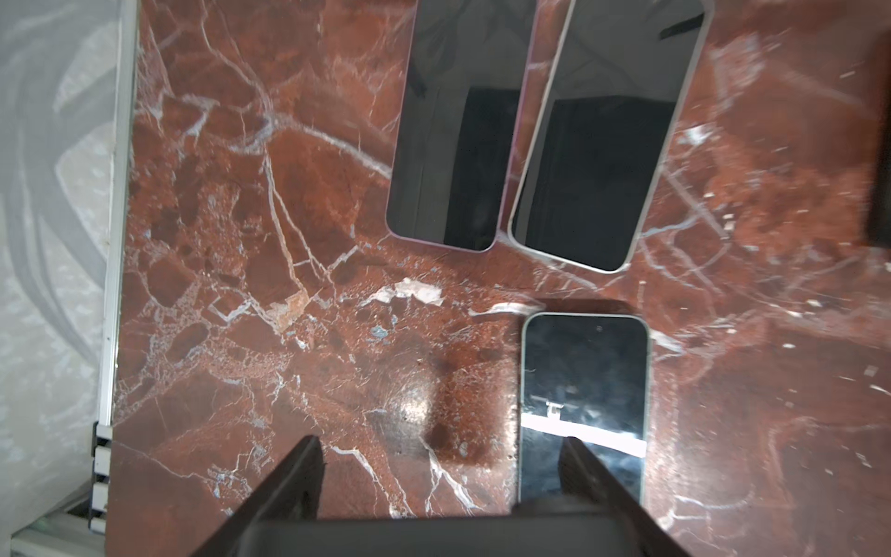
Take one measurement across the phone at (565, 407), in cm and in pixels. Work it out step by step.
Physical size ≈ 7.2 cm
Opposite edges: (521, 406), (646, 409)
Size in the image = √((646 - 521)² + (409 - 406)²) = 125 px
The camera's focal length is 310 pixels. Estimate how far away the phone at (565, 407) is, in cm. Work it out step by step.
Distance from the camera = focal length · physical size / size in the image = 310 · 7.2 / 125 = 17.9 cm
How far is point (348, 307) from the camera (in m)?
0.209
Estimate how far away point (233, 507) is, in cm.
22.7
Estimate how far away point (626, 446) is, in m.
0.184
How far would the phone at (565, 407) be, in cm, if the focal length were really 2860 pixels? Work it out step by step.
Distance from the camera = focal length · physical size / size in the image = 2860 · 7.2 / 125 = 164.7 cm
